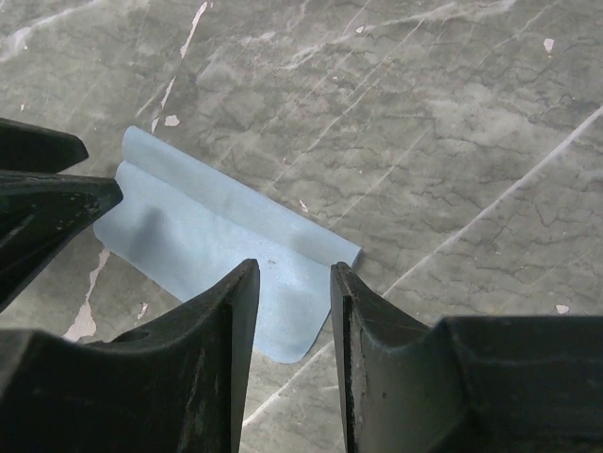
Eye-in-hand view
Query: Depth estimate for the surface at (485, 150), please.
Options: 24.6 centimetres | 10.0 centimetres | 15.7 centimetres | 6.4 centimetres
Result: 15.7 centimetres
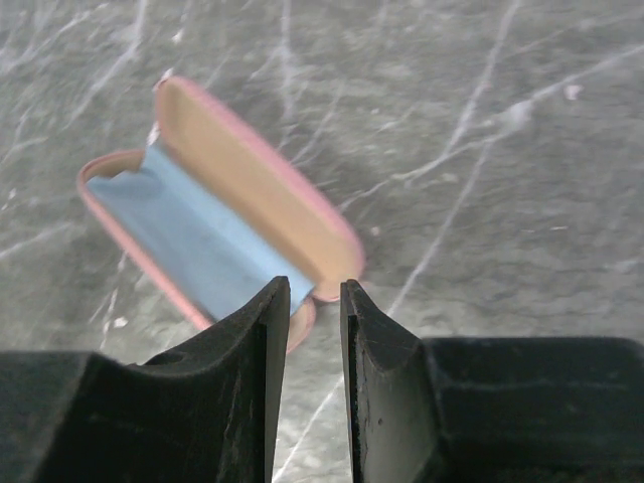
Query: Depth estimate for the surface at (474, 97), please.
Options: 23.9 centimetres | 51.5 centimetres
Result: 23.9 centimetres
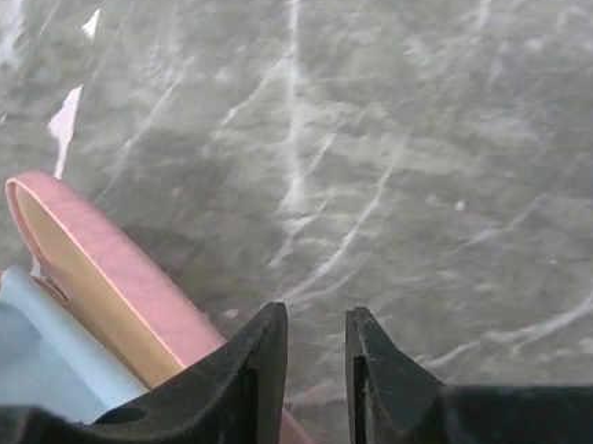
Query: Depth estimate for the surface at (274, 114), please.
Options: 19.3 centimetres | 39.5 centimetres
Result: 19.3 centimetres
